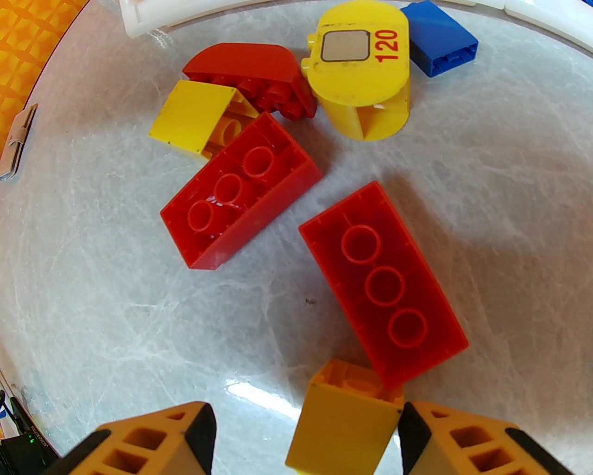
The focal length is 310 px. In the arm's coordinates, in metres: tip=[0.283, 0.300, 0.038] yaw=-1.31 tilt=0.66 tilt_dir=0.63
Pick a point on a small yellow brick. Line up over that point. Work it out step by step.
Small yellow brick: pixel (345, 416)
Spot straight below the gripper: (307, 407)
Offset right in the picture ≈ 0.012 m
Offset up in the picture ≈ -0.003 m
Picture right, in the arm's axes = (cos(yaw), sin(yaw)) = (cos(-1.31), sin(-1.31)) = (0.258, -0.966)
Picture up, in the arm's axes = (-sin(yaw), cos(yaw)) = (0.966, 0.258)
Move = offset right · picture right + offset up · picture up = 0.012 · (0.258, -0.966) + (-0.003) · (0.966, 0.258) = (0.000, -0.012) m
Target = tip + move = (0.283, 0.300) + (0.000, -0.012) = (0.283, 0.288) m
Length of the move = √(0.000² + (-0.012)²) = 0.012 m
Lined up before the move (within 0.02 m)? 0.012 < 0.02, so yes
